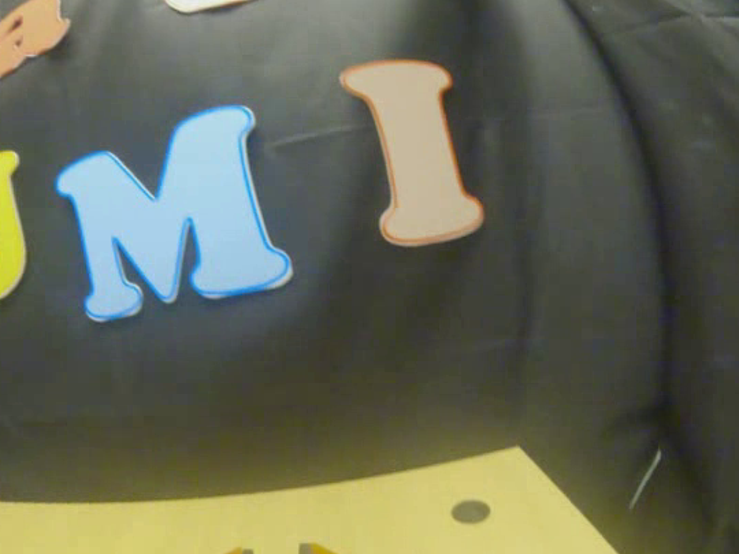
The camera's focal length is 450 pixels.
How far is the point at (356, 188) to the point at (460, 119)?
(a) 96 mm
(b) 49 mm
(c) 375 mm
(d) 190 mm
(d) 190 mm
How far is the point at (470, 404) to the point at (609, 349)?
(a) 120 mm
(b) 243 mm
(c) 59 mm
(b) 243 mm
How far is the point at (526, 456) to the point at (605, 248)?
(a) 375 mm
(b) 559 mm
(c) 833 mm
(a) 375 mm
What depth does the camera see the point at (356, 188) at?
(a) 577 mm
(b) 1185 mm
(a) 577 mm
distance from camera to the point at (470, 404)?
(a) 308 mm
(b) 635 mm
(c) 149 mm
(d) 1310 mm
(b) 635 mm
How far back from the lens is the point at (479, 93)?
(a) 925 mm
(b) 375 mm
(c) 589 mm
(c) 589 mm
